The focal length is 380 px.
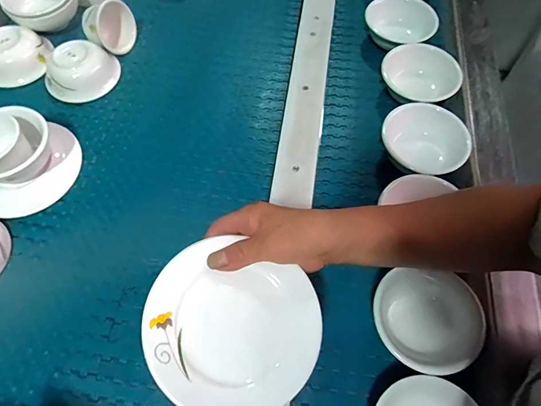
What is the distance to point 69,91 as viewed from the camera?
56.8 cm

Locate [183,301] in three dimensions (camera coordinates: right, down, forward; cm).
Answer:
(-7.5, 8.4, 32.4)

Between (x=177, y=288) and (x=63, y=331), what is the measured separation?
7.75 inches

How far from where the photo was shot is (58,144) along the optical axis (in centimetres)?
52.9

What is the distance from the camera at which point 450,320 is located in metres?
0.426

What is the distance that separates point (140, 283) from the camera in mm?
450

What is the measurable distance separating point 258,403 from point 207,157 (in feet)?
1.101

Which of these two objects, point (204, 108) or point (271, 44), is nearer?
point (204, 108)

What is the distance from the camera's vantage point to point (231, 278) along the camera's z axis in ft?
1.118

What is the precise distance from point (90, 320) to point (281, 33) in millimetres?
526

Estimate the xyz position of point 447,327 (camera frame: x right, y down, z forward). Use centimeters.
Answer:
(19.8, 14.0, 42.5)

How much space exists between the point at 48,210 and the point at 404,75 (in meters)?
0.523

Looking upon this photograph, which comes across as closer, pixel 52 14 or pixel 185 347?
pixel 185 347

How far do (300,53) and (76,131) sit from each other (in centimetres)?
36.5

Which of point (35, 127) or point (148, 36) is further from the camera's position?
point (148, 36)

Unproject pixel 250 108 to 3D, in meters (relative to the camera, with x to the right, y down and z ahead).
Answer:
(-0.030, -0.145, 0.581)

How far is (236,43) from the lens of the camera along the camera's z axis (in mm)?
643

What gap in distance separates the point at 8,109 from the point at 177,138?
0.211 meters

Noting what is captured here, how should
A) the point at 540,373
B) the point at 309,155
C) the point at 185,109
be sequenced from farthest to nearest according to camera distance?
1. the point at 185,109
2. the point at 309,155
3. the point at 540,373

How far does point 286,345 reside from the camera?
328 millimetres

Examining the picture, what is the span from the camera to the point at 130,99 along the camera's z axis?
0.582m

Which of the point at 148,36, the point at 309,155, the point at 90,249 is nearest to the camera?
the point at 90,249

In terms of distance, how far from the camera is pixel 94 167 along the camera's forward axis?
52.5cm
